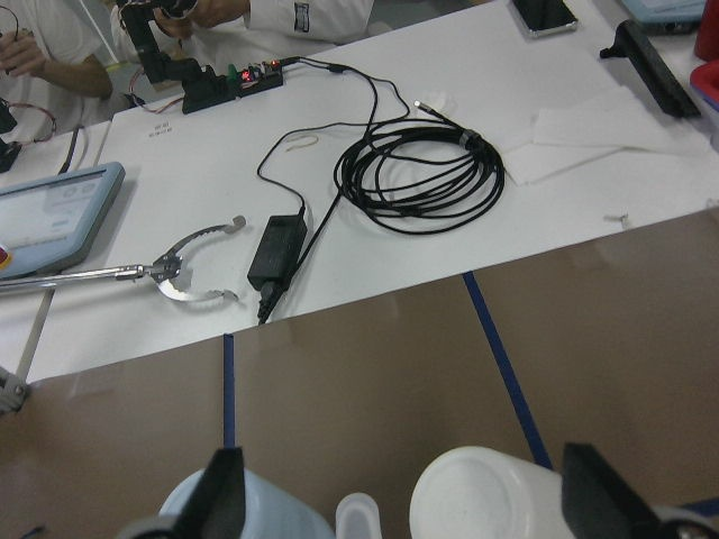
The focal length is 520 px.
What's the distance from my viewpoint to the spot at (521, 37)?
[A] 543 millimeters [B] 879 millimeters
[B] 879 millimeters
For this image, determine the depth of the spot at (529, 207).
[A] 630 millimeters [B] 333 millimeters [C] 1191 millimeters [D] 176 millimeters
[A] 630 millimeters
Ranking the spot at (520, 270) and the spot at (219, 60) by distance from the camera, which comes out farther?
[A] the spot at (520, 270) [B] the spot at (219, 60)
[B] the spot at (219, 60)
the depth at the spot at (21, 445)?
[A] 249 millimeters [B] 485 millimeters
[B] 485 millimeters
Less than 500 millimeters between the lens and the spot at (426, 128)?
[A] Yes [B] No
[B] No
